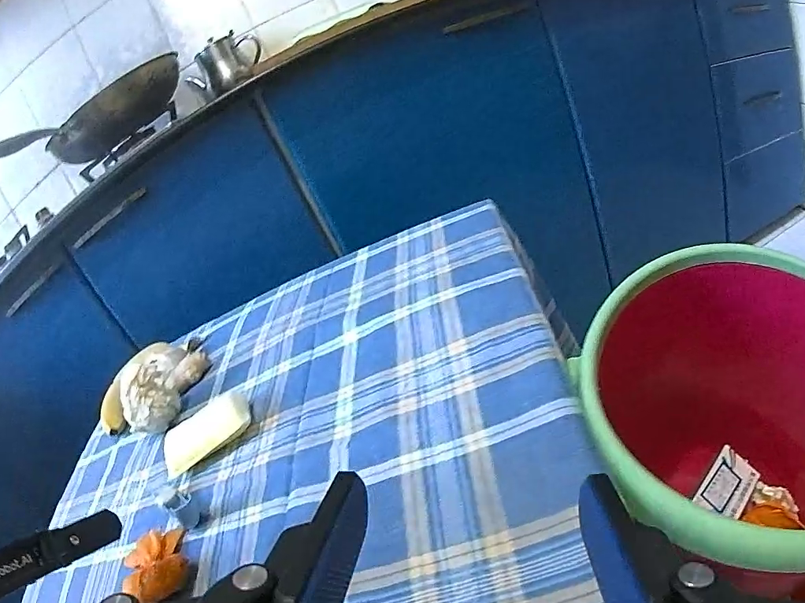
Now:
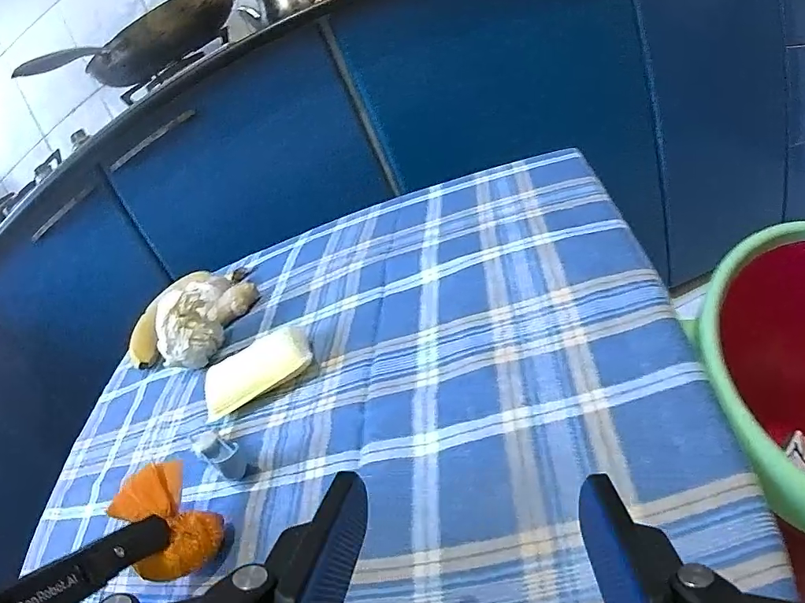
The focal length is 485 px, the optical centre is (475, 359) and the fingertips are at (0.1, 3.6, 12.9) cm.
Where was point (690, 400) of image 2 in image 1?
[561, 433]
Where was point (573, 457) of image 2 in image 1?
[456, 493]
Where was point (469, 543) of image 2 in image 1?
[370, 569]
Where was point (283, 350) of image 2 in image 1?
[227, 413]
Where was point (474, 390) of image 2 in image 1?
[379, 439]
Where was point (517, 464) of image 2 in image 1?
[410, 502]
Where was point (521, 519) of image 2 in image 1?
[412, 547]
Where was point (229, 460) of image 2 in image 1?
[185, 510]
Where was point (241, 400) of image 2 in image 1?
[195, 459]
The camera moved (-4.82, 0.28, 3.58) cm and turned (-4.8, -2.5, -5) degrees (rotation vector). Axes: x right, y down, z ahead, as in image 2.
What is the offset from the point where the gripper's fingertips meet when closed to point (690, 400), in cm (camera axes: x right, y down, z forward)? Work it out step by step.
In image 1: (561, 433)
Lens distortion: too large to triangulate
Depth ≈ 21.2 cm
Right of the camera ≈ 10.1 cm
Down from the camera ≈ 1.9 cm
Offset = (right, down, depth) − fingertips = (10.1, 1.9, 21.2) − (0.1, 3.6, 12.9) = (10.0, -1.7, 8.3) cm
Between the fingers? no
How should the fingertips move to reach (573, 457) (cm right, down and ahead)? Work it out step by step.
In image 1: (456, 493)
Lens distortion: small
With the camera's turn undone = (456, 493) rotated by (4.8, 2.5, 5) degrees = (468, 449)
Parallax in x = 468 − 573 = -105 px
Pixels from centre = 468 − 475 = -7 px
Depth = (focal length × move right − pixels from centre × move ahead) / parallax = (485 × (-4.82) − (-7) × 3.58) / (-105) = (-2337.7 − (-25.06)) / (-105) = -2312.64 / (-105) = 22.0 cm
Right of the camera ≈ 4.5 cm
Down from the camera ≈ 4.6 cm
Offset = (right, down, depth) − fingertips = (4.5, 4.6, 22.0) − (0.1, 3.6, 12.9) = (4.4, 1.0, 9.1) cm
Between the fingers? no
